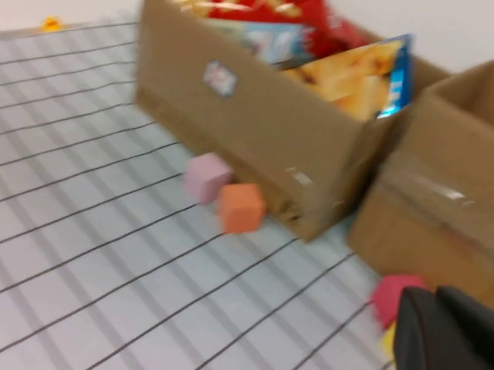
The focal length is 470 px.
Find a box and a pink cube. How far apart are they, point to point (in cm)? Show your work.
Box: pixel (224, 102), depth ≈ 45.0 cm
Pink cube: pixel (206, 173), depth ≈ 46.1 cm
Gap in the image plane ≈ 7.0 cm
Depth gap = 46.1 − 45.0 = 1.1 cm
Total distance = √(gap in the image plane² + depth gap²) = √(7.0² + 1.1²) = 7.1 cm
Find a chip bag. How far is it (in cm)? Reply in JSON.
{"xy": [366, 81], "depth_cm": 43.5}
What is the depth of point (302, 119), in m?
0.396
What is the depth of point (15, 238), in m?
0.397
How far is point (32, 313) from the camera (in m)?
0.352
